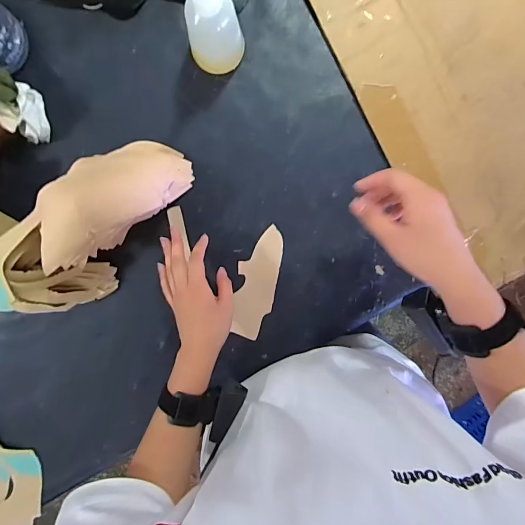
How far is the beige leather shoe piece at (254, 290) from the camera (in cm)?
51.5
